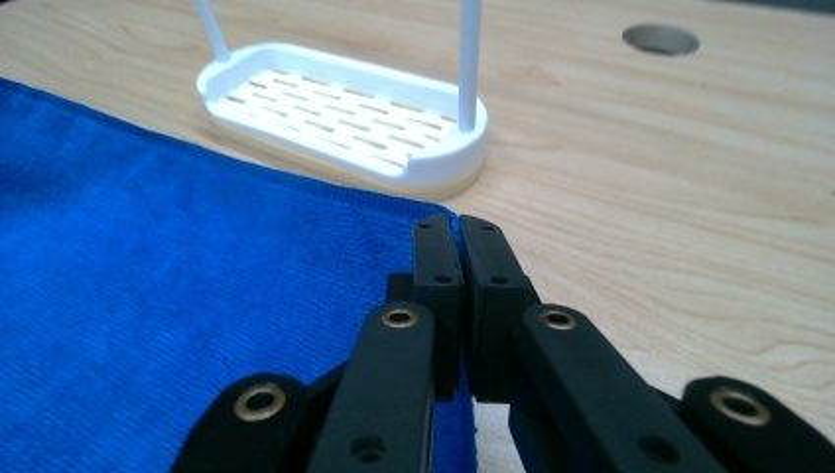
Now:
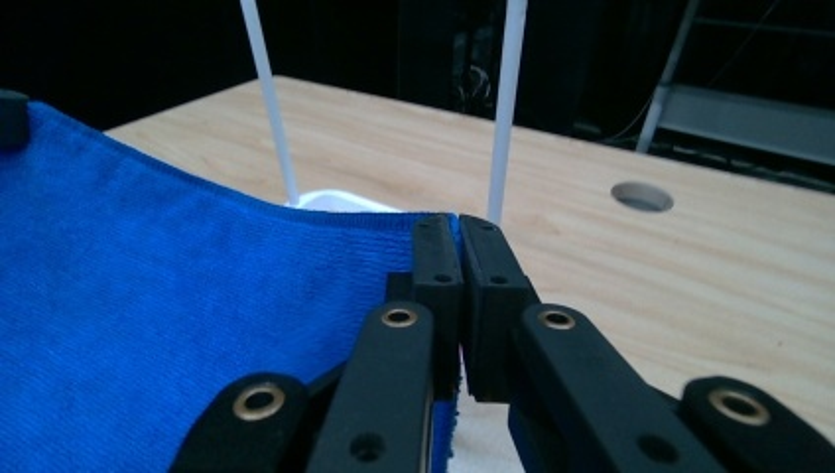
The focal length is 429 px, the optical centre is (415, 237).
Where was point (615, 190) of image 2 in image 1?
[627, 33]
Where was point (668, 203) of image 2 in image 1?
[693, 45]
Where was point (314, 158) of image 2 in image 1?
[259, 19]
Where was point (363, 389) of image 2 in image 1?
on the gripper
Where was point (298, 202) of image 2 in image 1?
[228, 60]
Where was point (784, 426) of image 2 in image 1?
on the gripper
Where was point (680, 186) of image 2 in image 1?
[708, 25]
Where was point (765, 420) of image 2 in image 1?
on the gripper
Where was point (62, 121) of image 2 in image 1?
moved
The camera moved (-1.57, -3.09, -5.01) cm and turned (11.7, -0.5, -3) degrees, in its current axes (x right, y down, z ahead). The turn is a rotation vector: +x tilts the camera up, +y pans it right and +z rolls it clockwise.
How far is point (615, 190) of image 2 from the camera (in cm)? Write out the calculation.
Same point in image 1: (627, 33)
Lens distortion: small
Corrected for the turn = (627, 33) rotated by (-11.7, 0.5, 3) degrees = (625, 142)
Shift in y = 142 - 190 = -48 px
Pixels from centre = 142 - 237 = -95 px
Depth = (focal length · move down - pixels from centre · move ahead) / shift = (429 · (-3.09) - (-95) · (-5.01)) / (-48) = (-1325.61 - 475.95) / (-48) = -1801.56 / (-48) = 37.5 cm
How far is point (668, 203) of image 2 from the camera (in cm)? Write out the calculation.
Same point in image 1: (693, 45)
Lens distortion: small
Corrected for the turn = (693, 45) rotated by (-11.7, 0.5, 3) degrees = (688, 155)
Shift in y = 155 - 203 = -48 px
Pixels from centre = 155 - 237 = -82 px
Depth = (focal length · move down - pixels from centre · move ahead) / shift = (429 · (-3.09) - (-82) · (-5.01)) / (-48) = (-1325.61 - 410.82) / (-48) = -1736.43 / (-48) = 36.2 cm
